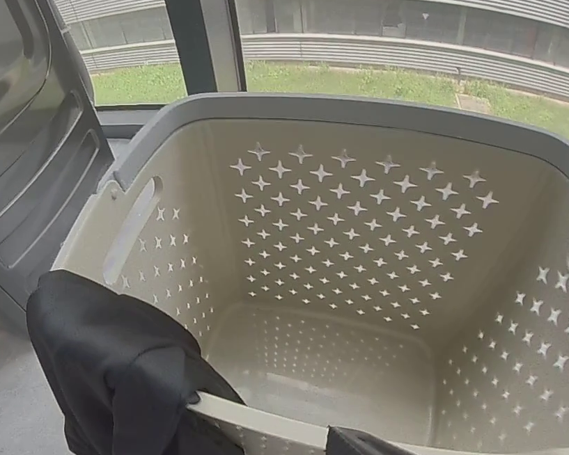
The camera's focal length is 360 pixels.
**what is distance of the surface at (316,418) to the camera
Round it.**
Estimated at 46 cm.

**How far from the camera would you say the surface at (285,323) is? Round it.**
Maybe 55 cm.

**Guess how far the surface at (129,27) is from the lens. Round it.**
72 cm or so.

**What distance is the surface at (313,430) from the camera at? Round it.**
About 18 cm from the camera.

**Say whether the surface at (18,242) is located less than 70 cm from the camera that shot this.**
yes

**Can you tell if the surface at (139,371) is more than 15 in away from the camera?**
no

